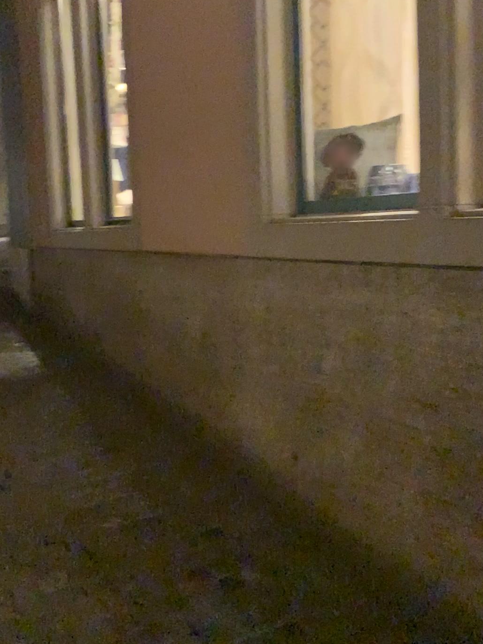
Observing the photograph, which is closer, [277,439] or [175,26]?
[277,439]

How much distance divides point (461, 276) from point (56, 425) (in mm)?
2526

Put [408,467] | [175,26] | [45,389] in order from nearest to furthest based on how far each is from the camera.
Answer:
[408,467] → [175,26] → [45,389]

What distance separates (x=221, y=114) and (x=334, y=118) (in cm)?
53

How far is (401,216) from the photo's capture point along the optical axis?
236 centimetres

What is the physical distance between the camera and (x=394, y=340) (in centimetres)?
239

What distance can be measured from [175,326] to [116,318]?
0.90m

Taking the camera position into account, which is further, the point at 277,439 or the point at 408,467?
the point at 277,439

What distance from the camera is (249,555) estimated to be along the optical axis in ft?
8.86

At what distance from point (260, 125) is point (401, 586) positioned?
1.82m

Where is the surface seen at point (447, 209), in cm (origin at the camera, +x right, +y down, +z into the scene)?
(59, -32, 216)

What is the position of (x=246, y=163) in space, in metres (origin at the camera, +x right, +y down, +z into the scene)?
(0.02, -0.67, 3.15)

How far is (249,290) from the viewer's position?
322cm

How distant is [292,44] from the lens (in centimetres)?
304

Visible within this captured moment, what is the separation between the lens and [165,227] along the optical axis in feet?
13.2

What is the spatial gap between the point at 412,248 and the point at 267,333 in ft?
3.12

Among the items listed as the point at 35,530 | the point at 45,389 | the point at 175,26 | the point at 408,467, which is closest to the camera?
the point at 408,467

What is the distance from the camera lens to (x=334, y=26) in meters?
3.05

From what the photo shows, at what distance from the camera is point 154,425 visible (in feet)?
13.0

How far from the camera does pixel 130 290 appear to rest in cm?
445

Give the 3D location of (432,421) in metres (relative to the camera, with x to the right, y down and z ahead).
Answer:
(0.56, 0.29, 2.25)

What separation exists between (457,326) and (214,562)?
120 centimetres
